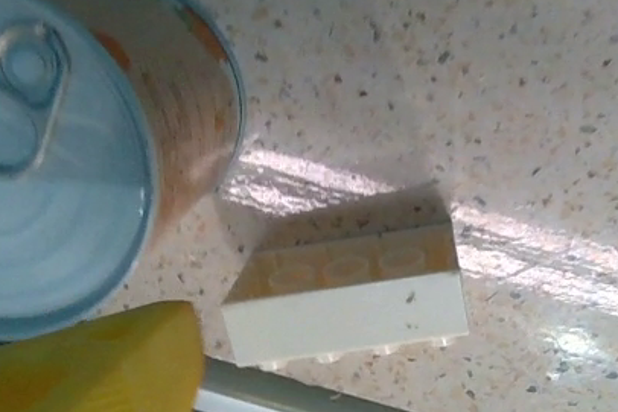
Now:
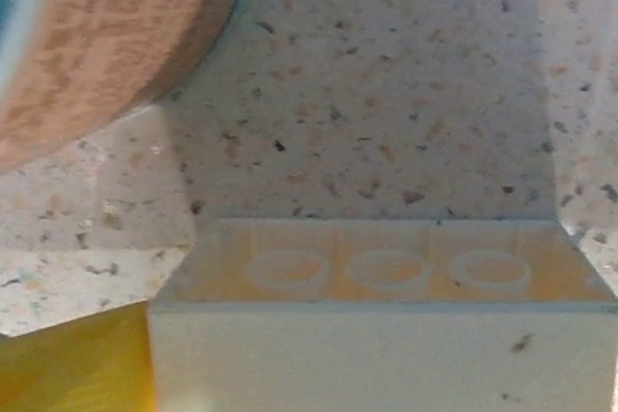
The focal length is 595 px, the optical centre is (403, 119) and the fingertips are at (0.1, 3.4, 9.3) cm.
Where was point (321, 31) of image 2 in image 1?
[290, 139]
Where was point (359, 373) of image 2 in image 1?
[331, 325]
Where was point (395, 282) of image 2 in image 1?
[349, 273]
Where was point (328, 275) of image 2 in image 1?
[313, 276]
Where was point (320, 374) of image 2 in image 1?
[311, 328]
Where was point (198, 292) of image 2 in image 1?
[244, 295]
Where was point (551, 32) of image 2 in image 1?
[421, 115]
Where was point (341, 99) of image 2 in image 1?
[309, 176]
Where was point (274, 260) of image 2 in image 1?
[285, 272]
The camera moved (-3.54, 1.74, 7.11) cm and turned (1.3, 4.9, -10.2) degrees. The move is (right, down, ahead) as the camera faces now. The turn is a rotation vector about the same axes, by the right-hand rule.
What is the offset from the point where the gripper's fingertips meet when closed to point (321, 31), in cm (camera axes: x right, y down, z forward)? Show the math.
Same point in image 1: (290, 139)
Lens distortion: small
With the camera's turn undone = (290, 139) rotated by (-1.3, -4.9, 10.2) degrees = (233, 128)
Disparity in y = 128 - 31 = 97 px
Pixels from centre = 128 - 119 = 9 px
Depth = (focal length × move down - pixels from centre × move ahead) / disparity = (595 × 1.74 - 9 × 7.11) / 97 = (1035.3 - 63.99) / 97 = 971.31 / 97 = 10.0 cm
Right of the camera = (x - centre x) × depth / focal length = (321 - 403) × 10.0 / 595 = -1.4 cm
Down from the camera = (y - centre y) × depth / focal length = (31 - 119) × 10.0 / 595 = -1.5 cm
Offset = (right, down, depth) - fingertips = (-1.4, -1.5, 10.0) - (0.1, 3.4, 9.3) = (-1.5, -4.9, 0.7) cm
Is that point where the fingertips would close? no
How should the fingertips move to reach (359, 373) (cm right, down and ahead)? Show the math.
Same point in image 1: (331, 325)
Lens distortion: small
With the camera's turn undone = (331, 325) rotated by (-1.3, -4.9, 10.2) degrees = (240, 323)
Disparity in x = 240 - 359 = -119 px
Pixels from centre = 240 - 403 = -163 px
Depth = (focal length × move right - pixels from centre × move ahead) / disparity = (595 × (-3.54) - (-163) × 7.11) / (-119) = (-2106.3 - (-1158.93)) / (-119) = -947.37 / (-119) = 8.0 cm
Right of the camera = (x - centre x) × depth / focal length = (359 - 403) × 8.0 / 595 = -0.6 cm
Down from the camera = (y - centre y) × depth / focal length = (373 - 119) × 8.0 / 595 = 3.4 cm
Offset = (right, down, depth) - fingertips = (-0.6, 3.4, 8.0) - (0.1, 3.4, 9.3) = (-0.7, 0.0, -1.3) cm
Is that point where the fingertips would close? yes
